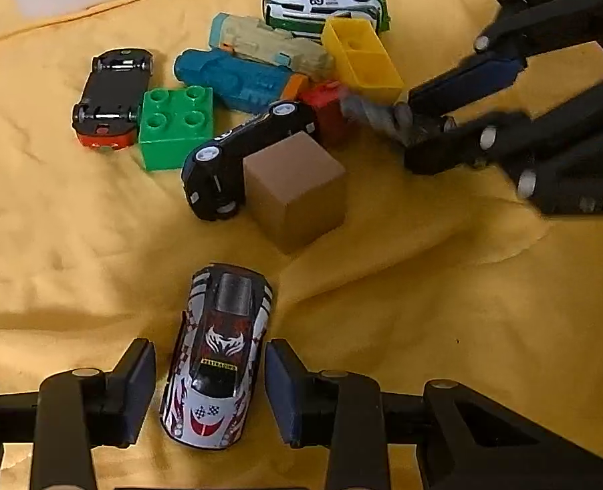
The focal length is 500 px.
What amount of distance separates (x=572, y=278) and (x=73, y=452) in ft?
0.61

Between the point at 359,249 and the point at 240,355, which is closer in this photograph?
the point at 240,355

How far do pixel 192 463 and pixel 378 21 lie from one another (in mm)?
203

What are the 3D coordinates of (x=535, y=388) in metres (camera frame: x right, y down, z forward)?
(0.085, 0.050, 0.159)

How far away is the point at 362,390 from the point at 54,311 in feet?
0.36

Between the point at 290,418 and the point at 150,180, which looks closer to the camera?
the point at 290,418

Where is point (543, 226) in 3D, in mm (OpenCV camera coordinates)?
(102, -7, 192)

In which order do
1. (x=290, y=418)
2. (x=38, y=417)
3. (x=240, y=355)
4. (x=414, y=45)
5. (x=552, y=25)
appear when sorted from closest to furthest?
(x=38, y=417), (x=290, y=418), (x=240, y=355), (x=552, y=25), (x=414, y=45)

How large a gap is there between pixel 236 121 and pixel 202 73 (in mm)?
25

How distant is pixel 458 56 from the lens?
23.6cm

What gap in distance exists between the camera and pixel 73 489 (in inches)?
2.29

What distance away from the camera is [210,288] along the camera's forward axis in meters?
0.14

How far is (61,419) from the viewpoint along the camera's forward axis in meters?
0.07

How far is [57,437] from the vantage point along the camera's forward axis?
0.07 meters

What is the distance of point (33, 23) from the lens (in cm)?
21.5

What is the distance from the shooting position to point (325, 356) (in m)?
0.16

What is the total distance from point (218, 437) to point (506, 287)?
116mm

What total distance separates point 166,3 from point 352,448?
0.774ft

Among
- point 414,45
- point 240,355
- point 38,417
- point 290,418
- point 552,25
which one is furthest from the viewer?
point 414,45

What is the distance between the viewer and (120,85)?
189mm

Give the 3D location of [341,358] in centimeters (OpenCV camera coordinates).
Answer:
(1.3, 3.6, 15.7)

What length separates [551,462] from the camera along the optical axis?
6.8cm

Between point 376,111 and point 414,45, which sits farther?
point 414,45
